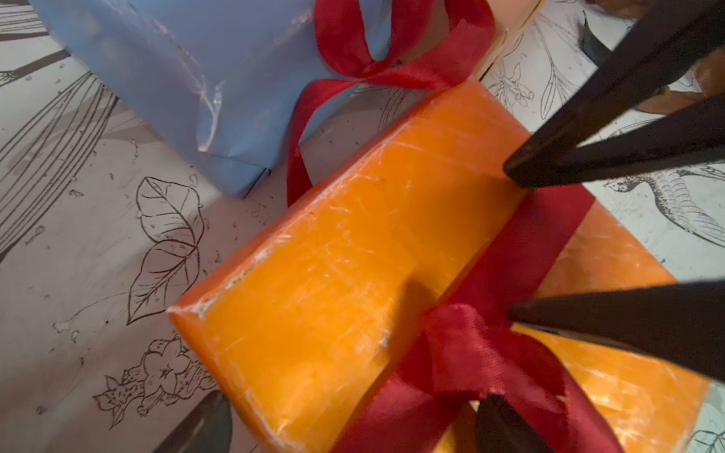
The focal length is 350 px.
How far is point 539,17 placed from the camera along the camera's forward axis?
27.8 cm

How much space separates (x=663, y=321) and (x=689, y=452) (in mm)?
202

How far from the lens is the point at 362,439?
0.293 feet

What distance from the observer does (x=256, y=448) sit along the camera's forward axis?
15.0cm

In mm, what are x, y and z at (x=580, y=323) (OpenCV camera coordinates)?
(49, 20, 80)

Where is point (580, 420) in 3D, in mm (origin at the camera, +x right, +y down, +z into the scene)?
(53, 44, 86)

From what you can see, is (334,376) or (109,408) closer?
(334,376)

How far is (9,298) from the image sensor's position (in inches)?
5.68

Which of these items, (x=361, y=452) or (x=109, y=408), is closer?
(x=361, y=452)

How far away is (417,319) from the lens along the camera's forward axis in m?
0.101

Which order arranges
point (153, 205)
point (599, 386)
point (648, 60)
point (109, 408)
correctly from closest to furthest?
point (648, 60) < point (599, 386) < point (109, 408) < point (153, 205)

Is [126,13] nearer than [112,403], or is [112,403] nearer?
[126,13]

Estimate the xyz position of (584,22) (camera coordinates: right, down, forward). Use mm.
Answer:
(185, -160, 289)

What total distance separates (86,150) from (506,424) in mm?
207

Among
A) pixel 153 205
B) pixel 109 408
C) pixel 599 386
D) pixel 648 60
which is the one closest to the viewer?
pixel 648 60

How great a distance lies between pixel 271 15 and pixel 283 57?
1.4cm

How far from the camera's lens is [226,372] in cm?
8.7

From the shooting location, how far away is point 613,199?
0.237 metres

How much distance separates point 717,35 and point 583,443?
8.7cm

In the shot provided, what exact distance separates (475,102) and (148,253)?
15.6 cm

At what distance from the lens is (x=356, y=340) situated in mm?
96

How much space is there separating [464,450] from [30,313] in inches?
6.94

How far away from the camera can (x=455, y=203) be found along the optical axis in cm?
11.5
